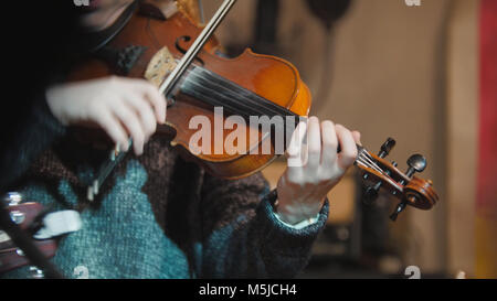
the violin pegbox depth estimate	72 centimetres
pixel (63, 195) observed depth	77 centimetres
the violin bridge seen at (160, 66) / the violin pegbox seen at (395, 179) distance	30 centimetres
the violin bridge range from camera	78 centimetres
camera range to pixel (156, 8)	83 centimetres
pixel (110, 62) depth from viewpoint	78 centimetres
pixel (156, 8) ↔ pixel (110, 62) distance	10 centimetres
